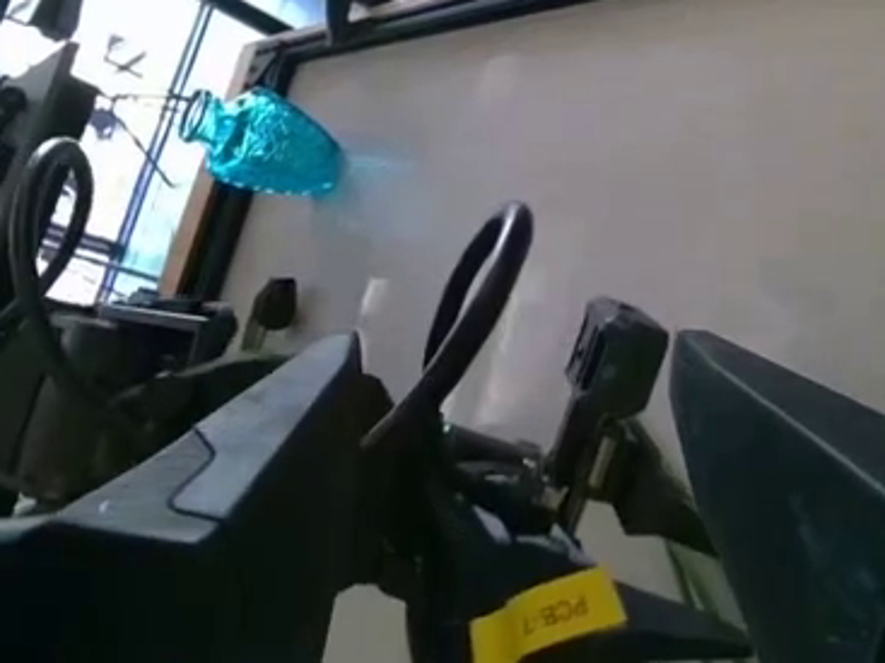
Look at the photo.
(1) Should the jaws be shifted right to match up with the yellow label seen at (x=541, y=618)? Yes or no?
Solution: Yes
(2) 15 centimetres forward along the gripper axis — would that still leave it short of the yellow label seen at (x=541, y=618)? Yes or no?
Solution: No
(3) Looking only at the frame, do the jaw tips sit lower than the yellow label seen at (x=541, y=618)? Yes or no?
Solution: No
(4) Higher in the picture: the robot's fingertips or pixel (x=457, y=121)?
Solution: Pixel (x=457, y=121)
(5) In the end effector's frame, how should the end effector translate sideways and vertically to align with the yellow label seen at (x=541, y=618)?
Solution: Right: 1.1 centimetres, down: 11.6 centimetres
